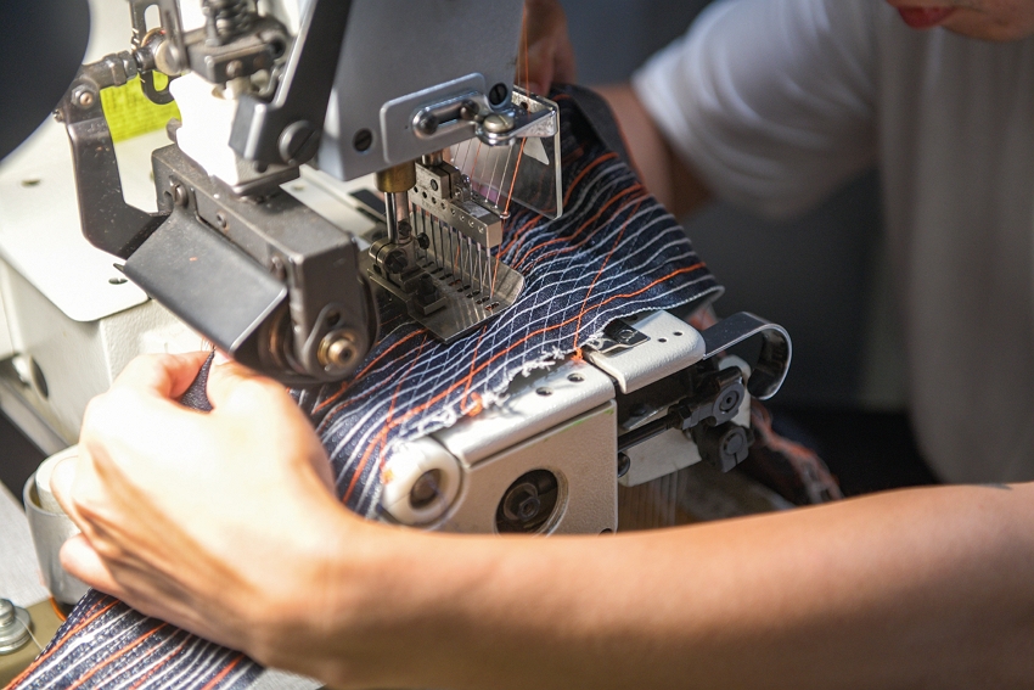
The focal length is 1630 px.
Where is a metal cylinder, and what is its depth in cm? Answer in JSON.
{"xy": [51, 547], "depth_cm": 59.6}
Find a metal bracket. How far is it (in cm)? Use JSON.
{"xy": [101, 160], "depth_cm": 56.6}
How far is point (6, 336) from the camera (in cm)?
69.8
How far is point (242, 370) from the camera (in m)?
0.552
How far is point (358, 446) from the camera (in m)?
0.540
